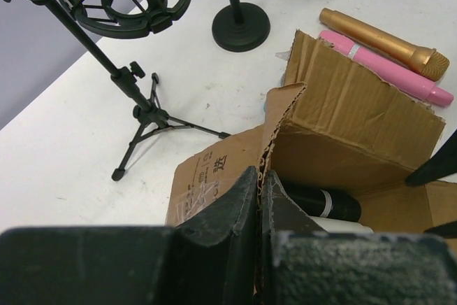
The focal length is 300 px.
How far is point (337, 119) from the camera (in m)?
0.24
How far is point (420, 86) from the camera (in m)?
0.47
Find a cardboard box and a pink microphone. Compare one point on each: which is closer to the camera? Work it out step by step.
Cardboard box: at (346, 136), depth ≈ 25.1 cm
Pink microphone: at (412, 84), depth ≈ 47.5 cm
Compare the depths: 25.1 < 47.5
Closer: cardboard box
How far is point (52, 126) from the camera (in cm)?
52.2
